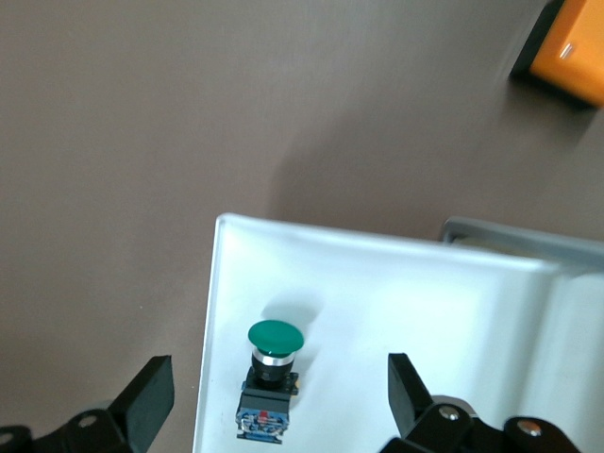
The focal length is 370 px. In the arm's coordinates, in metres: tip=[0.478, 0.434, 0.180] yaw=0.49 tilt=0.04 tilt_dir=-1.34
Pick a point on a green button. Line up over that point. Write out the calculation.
Green button: at (277, 339)
Where the gripper would land: (289, 290)
Offset right in the picture ≈ -0.007 m
Offset up in the picture ≈ -0.027 m
Picture right, in the arm's axes = (cos(yaw), sin(yaw)) = (cos(0.49), sin(0.49)) = (0.882, 0.471)
Picture up, in the arm's axes = (-sin(yaw), cos(yaw)) = (-0.471, 0.882)
Move = offset right × picture right + offset up × picture up = -0.007 × (0.882, 0.471) + (-0.027) × (-0.471, 0.882) = (0.007, -0.027) m
Target = tip + move = (0.478, 0.434) + (0.007, -0.027) = (0.485, 0.407) m
Distance to move = √(0.007² + (-0.027)²) = 0.028 m
Lined up before the move (within 0.02 m)? 0.028 ≥ 0.02, so no
